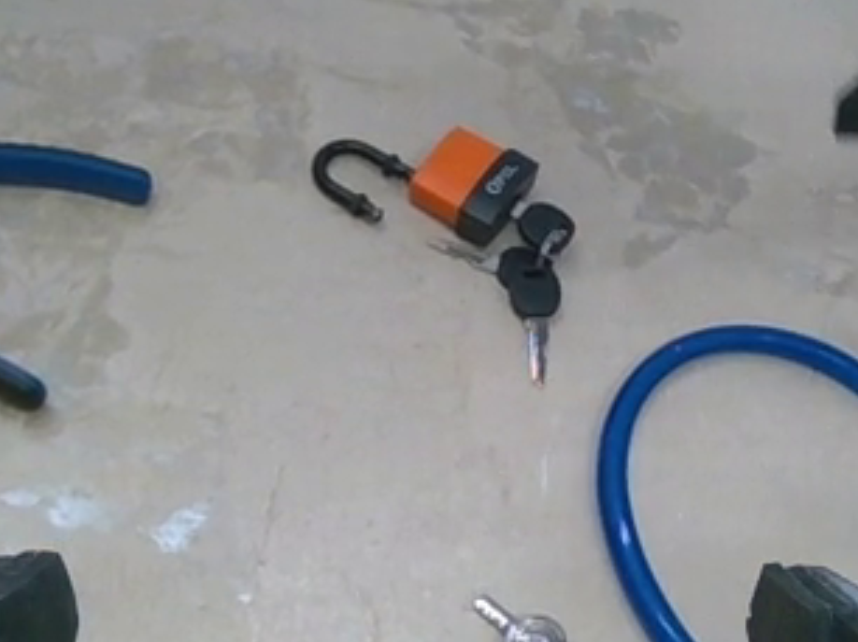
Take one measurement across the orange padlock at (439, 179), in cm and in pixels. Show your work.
Physical span ≈ 9.1 cm
Opposite edges: (320, 151), (522, 199)
Apparent span = sqrt((522 - 320)^2 + (199 - 151)^2) = 208 px
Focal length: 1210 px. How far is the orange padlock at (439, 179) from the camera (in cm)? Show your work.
Distance = focal length * physical span / apparent span = 1210 * 9.1 / 208 = 52.9 cm
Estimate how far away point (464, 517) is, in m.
0.46
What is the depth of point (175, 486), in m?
0.43
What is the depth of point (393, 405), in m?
0.47
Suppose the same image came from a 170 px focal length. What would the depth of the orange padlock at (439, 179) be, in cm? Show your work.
Distance = focal length * physical span / apparent span = 170 * 9.1 / 208 = 7.4 cm
